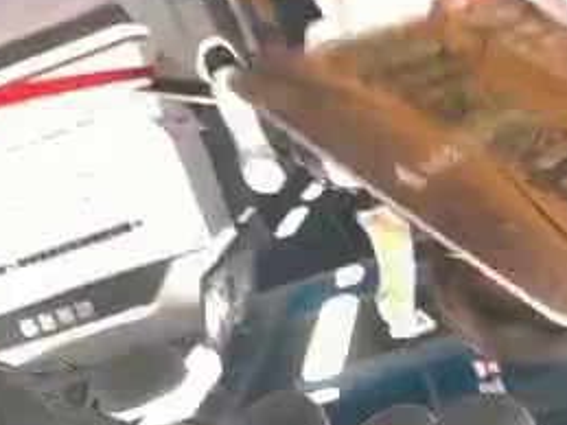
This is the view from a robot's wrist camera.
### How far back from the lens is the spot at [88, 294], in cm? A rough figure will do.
616 centimeters.

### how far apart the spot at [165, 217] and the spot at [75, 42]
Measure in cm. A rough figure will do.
128 centimeters.

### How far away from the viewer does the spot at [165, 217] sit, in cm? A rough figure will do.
611 centimeters.

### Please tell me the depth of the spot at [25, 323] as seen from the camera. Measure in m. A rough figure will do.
6.14 meters.

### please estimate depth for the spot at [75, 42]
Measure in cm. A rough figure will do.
546 centimeters.

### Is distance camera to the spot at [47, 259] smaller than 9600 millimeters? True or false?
True.

